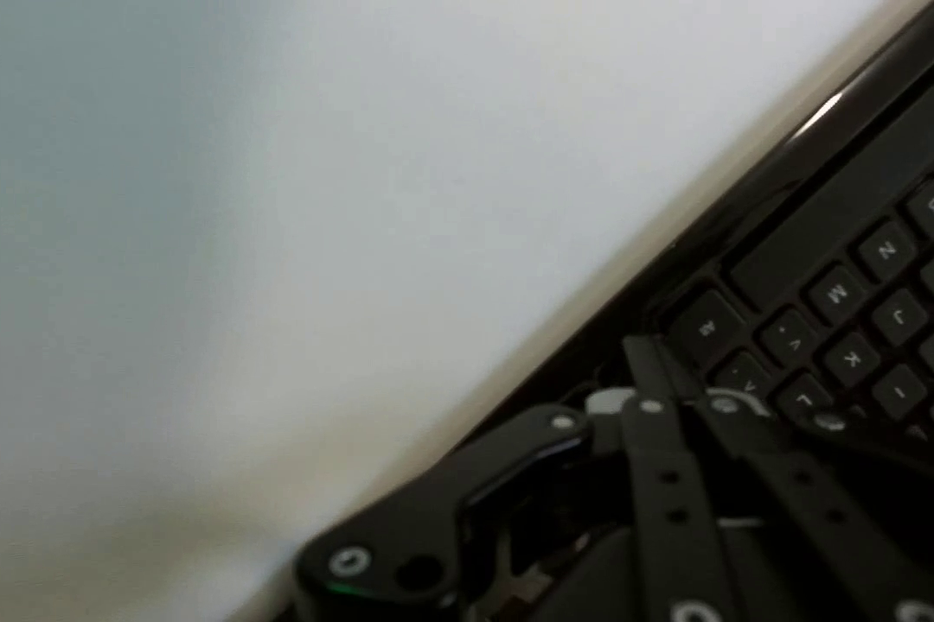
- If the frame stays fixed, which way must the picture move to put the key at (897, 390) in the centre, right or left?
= left
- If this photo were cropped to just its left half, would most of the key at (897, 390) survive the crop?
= no
